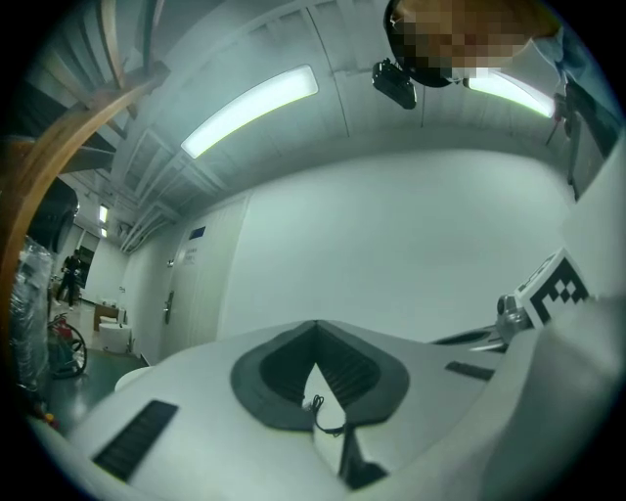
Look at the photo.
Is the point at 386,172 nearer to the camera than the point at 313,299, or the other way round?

point at 313,299

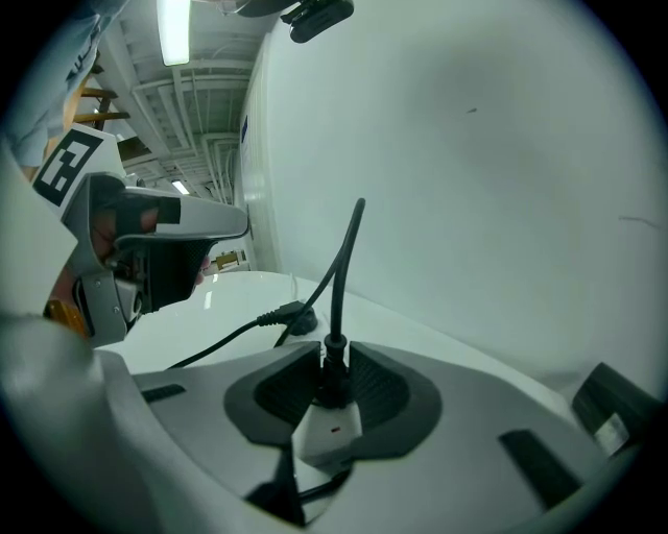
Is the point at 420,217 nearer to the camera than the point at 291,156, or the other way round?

point at 420,217

